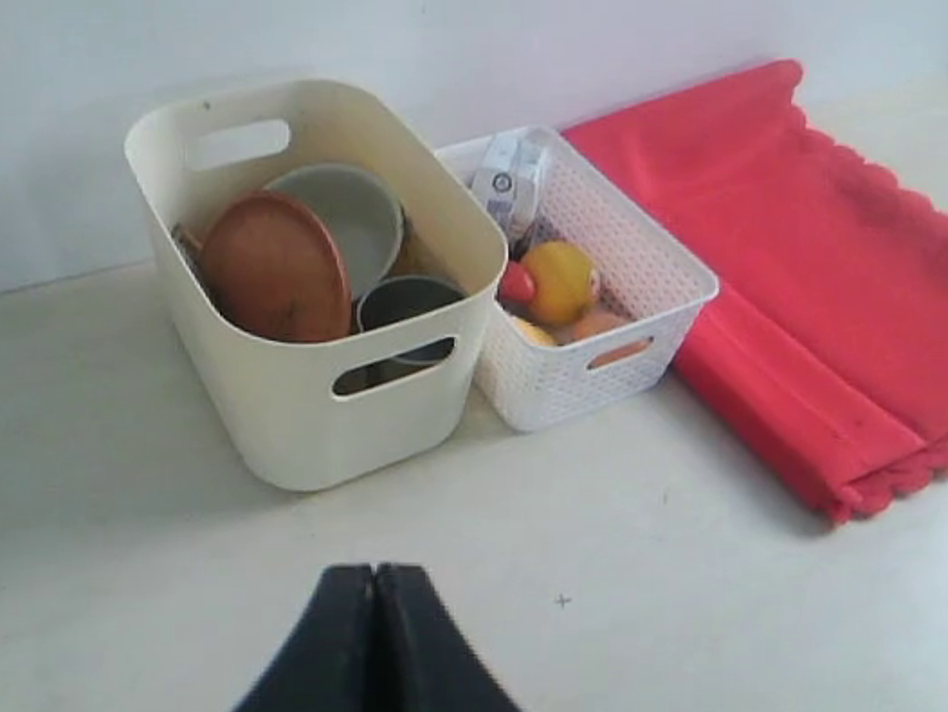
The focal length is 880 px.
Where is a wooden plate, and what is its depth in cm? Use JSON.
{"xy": [271, 262], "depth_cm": 56.1}
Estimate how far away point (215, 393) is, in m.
0.572
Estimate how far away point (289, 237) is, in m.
0.548
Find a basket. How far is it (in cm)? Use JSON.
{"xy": [199, 154], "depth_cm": 62.4}
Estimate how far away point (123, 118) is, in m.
0.613
